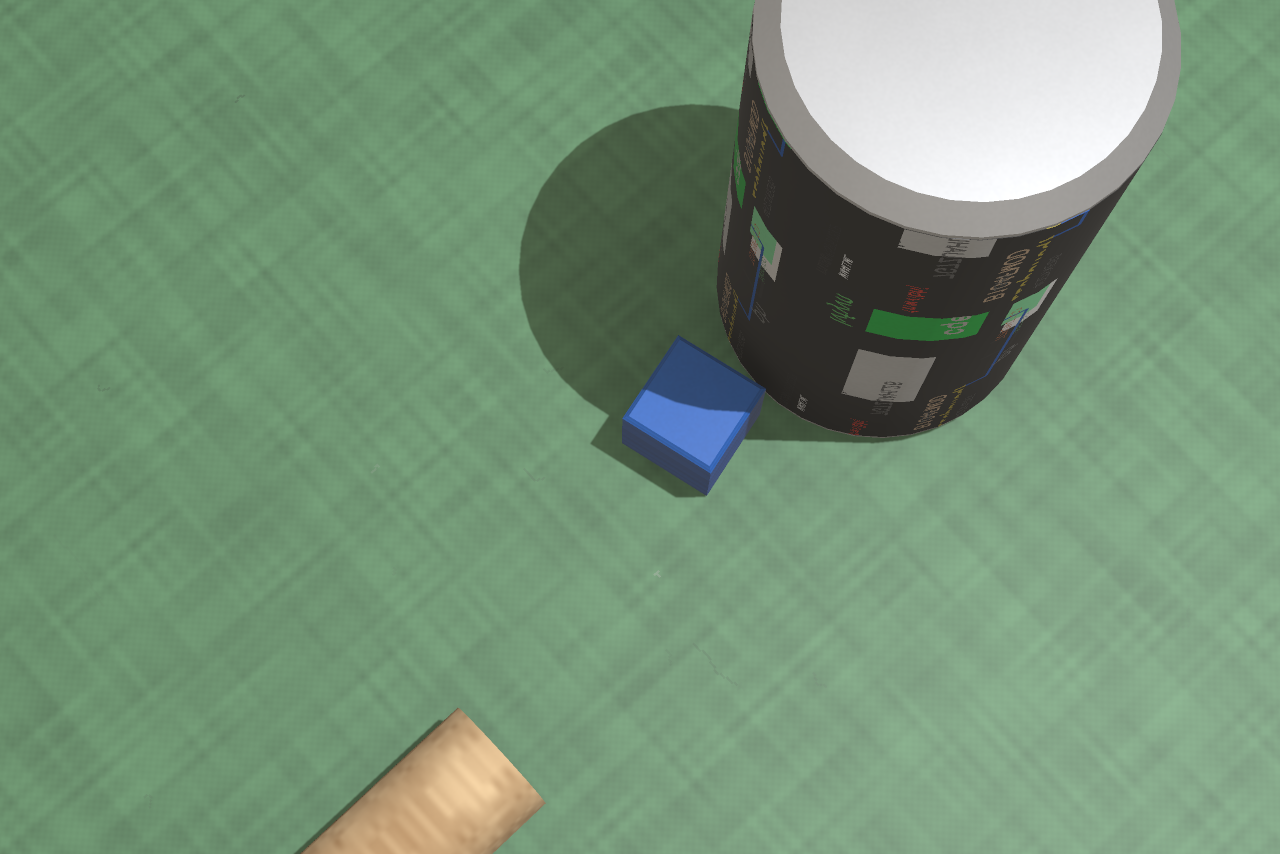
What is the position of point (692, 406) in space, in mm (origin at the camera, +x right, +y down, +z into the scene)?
(10, -4, 385)

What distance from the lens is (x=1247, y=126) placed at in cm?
42.5

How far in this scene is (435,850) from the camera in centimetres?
35.9

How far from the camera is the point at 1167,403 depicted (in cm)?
40.8

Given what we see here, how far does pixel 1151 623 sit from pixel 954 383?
7.0 cm

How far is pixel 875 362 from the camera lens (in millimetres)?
354

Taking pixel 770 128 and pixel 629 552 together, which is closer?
pixel 770 128

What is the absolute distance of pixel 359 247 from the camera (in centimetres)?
41.6

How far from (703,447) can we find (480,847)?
8.8 centimetres

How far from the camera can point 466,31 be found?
0.43m

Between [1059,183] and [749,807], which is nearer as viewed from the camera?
[1059,183]

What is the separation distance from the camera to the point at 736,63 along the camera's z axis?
1.404 feet

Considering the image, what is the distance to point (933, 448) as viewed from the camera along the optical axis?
0.41 m

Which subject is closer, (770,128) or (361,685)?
(770,128)

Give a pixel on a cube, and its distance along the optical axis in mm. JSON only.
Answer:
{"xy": [692, 415], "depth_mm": 385}

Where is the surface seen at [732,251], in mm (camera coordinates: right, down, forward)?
(17, -33, 368)

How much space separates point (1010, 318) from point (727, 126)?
0.353 ft
